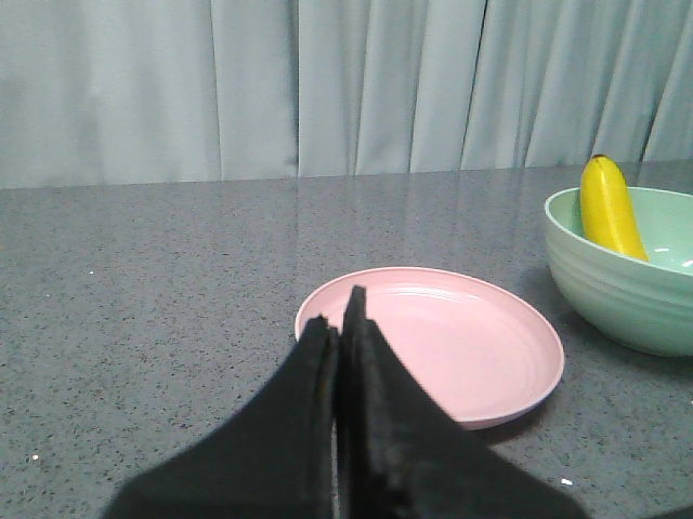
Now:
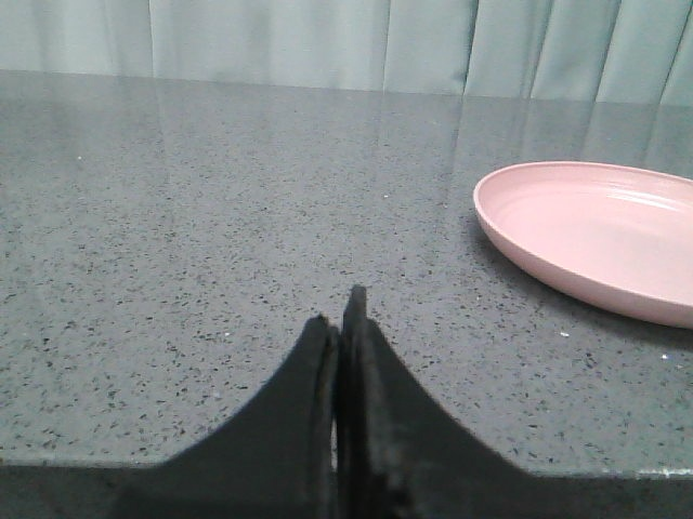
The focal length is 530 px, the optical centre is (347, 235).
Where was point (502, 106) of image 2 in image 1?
[332, 188]
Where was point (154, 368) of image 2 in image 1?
out of view
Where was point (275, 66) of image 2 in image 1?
[109, 165]
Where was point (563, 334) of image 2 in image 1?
hidden
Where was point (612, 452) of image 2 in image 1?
out of view
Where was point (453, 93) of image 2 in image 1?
[288, 177]
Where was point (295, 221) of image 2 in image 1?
[135, 368]
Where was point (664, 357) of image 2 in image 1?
hidden
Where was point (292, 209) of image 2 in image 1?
[132, 353]
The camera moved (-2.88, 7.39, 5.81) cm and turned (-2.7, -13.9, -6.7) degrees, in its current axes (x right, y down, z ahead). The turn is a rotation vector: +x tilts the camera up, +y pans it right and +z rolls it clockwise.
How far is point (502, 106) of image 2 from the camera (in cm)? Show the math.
Match in image 1: (332, 188)
Lens distortion: small
Corrected for the turn = (332, 188) rotated by (2.7, 13.9, 6.7) degrees = (470, 167)
Shift in y = 167 - 106 = 61 px
Pixels from centre = 167 - 235 = -68 px
Depth = (focal length × move down - pixels from centre × move ahead) / shift = (530 × 7.39 - (-68) × 5.81) / 61 = (3916.7 - (-395.08)) / 61 = 4311.78 / 61 = 70.7 cm
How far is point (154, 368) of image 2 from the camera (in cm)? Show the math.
Match in image 1: out of view, so can't triangulate
Estimated depth ≈ 22.1 cm
